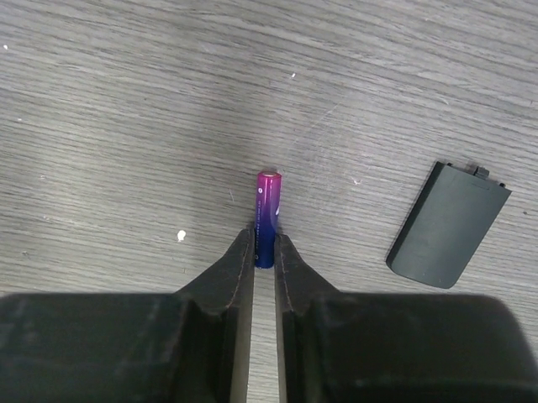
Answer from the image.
> wondering how long the battery cover @ [447, 223] is
No need to be exact.
6 cm
> What's the overall length of the purple battery @ [267, 211]? No need to be exact.
4 cm
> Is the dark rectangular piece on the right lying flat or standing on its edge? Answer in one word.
flat
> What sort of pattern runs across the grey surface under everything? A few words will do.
streaky wood grain
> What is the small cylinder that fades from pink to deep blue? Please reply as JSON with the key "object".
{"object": "battery"}
